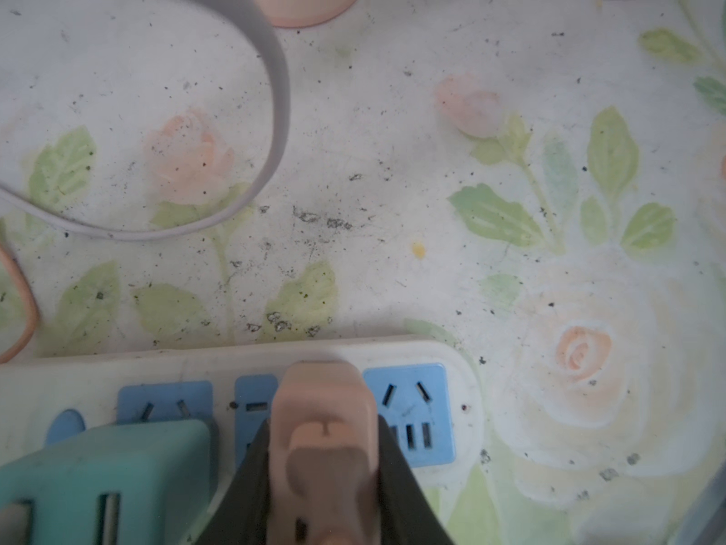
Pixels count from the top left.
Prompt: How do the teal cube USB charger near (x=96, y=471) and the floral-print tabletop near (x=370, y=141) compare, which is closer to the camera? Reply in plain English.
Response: It looks like the teal cube USB charger is nearer.

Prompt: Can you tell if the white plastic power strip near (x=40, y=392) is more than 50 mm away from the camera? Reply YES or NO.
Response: YES.

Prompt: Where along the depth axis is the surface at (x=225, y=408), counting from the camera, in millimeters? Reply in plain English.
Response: That's 108 mm.

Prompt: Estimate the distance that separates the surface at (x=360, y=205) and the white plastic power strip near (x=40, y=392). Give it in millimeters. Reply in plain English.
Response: The distance is about 151 mm.

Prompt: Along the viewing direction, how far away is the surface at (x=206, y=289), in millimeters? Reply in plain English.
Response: Maybe 140 mm.

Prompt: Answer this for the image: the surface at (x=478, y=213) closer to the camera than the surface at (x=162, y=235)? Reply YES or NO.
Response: NO.

